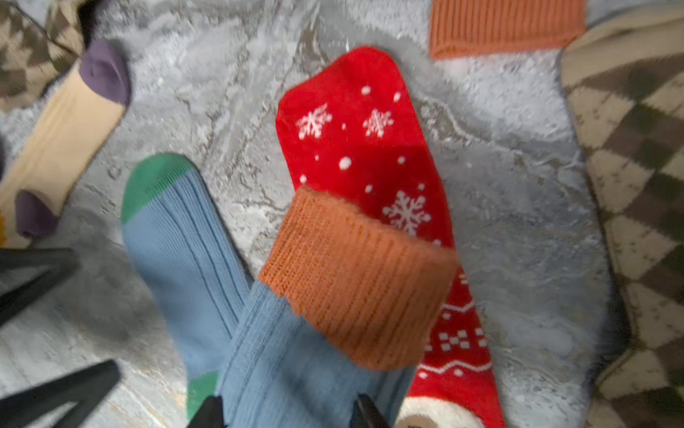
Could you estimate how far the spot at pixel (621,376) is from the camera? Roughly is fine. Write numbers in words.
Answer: one hundred fifty-eight millimetres
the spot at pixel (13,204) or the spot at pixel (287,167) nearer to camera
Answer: the spot at pixel (287,167)
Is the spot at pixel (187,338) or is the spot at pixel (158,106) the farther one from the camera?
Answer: the spot at pixel (158,106)
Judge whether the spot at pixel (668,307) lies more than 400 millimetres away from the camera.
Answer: no
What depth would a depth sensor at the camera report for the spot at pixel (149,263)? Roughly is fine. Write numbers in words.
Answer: two hundred seventeen millimetres
